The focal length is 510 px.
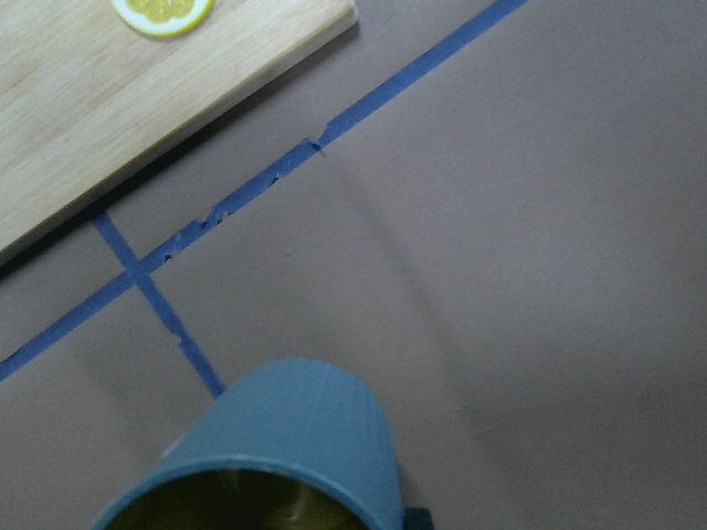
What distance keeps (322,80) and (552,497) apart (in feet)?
0.852

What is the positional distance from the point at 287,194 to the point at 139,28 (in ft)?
0.382

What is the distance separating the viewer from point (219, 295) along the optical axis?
290 millimetres

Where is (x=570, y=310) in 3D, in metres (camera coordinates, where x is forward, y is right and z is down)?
(0.272, 0.115, 0.025)

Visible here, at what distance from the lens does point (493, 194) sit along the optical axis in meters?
0.273

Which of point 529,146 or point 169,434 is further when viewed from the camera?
point 169,434

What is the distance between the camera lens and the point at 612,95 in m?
0.265

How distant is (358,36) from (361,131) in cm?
5.1

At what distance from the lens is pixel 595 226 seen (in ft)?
0.881

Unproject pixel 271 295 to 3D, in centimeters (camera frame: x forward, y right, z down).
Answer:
(28.7, -4.7, 1.8)

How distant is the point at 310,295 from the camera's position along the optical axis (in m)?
0.285

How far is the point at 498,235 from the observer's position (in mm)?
274

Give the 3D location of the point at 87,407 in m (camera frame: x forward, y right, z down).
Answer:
(0.302, -0.158, 0.086)

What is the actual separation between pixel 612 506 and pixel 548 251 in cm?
14.2

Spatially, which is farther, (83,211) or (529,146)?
(83,211)

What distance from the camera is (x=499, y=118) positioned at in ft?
0.888

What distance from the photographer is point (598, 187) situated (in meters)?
0.268

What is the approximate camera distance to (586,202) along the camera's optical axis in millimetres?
268

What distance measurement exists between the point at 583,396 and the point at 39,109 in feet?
1.099

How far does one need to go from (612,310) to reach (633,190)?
6.4cm
